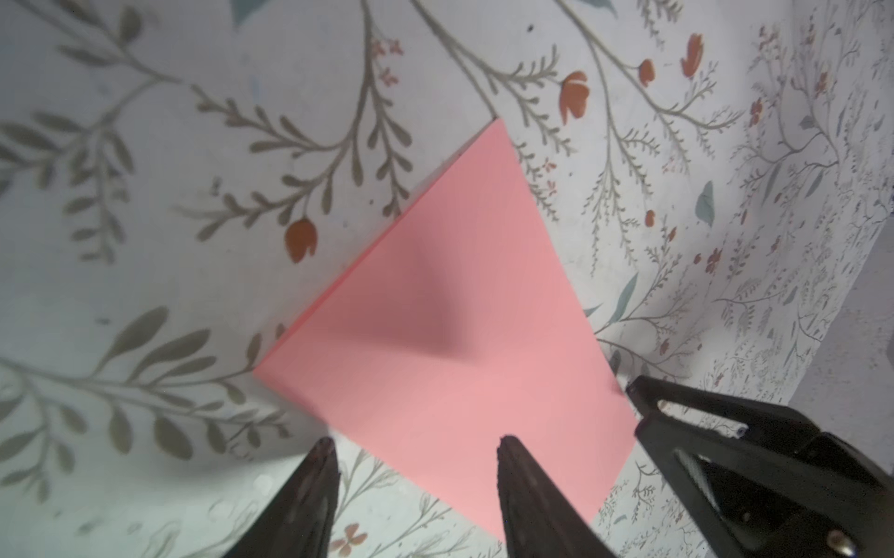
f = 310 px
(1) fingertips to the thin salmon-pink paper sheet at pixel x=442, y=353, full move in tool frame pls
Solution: Right by 0.009 m, up by 0.014 m and forward by 0.028 m.
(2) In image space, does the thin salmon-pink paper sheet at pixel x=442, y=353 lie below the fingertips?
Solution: No.
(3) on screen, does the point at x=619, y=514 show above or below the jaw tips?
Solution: Below.
